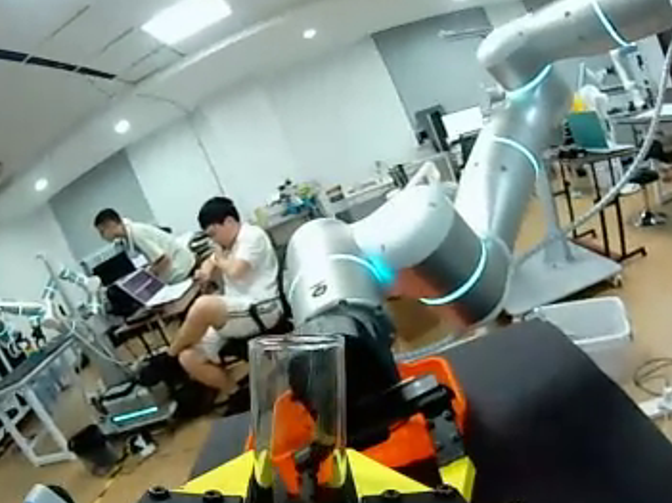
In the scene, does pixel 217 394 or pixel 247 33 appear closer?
pixel 217 394

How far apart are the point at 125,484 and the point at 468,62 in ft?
19.310

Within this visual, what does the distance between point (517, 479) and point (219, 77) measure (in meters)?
4.758

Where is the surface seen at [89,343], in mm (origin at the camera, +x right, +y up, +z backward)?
(-1711, -602, -2399)

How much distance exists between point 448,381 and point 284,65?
5.169 metres

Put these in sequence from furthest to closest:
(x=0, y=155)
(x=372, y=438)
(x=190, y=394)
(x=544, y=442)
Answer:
(x=0, y=155) → (x=190, y=394) → (x=544, y=442) → (x=372, y=438)

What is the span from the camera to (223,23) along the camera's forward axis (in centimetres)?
309.8

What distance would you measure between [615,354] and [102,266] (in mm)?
5689

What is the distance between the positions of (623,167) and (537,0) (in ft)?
10.787

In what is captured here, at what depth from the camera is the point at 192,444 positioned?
2.065 meters

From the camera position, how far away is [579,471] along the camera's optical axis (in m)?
0.353

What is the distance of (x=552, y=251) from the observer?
2333mm

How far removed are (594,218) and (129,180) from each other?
18.632ft

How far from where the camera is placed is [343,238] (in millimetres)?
450

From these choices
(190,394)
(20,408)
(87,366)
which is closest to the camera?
(190,394)

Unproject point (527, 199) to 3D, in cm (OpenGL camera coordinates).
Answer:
(25.0, 7.3, -48.9)

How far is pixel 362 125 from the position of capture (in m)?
5.130

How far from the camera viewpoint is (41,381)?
3613mm

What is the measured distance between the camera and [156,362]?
240.9cm

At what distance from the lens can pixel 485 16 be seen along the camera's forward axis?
4.796m

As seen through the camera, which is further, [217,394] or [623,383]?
[217,394]

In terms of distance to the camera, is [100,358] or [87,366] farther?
[87,366]

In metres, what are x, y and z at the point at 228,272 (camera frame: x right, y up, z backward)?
(-0.589, -0.111, -2.190)
